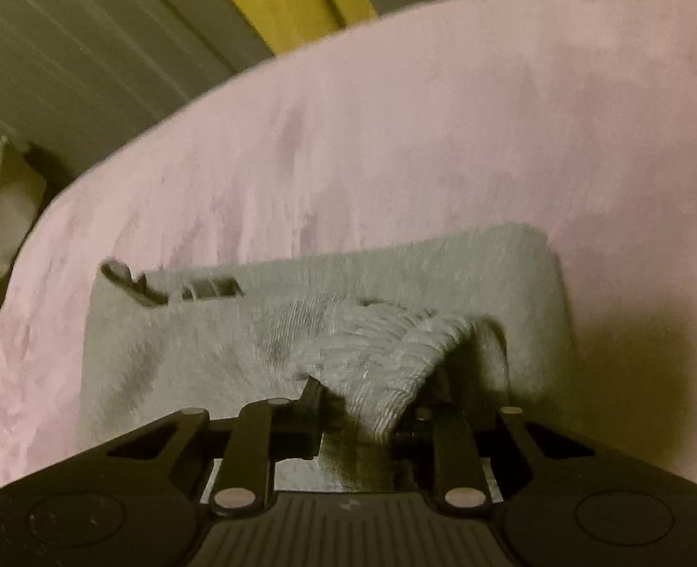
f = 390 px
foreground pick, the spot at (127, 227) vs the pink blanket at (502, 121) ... pink blanket at (502, 121)
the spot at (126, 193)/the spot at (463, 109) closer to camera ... spot at (463, 109)
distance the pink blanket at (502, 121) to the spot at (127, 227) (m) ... 0.441
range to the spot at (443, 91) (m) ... 0.297
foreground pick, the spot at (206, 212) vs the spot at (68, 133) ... spot at (206, 212)
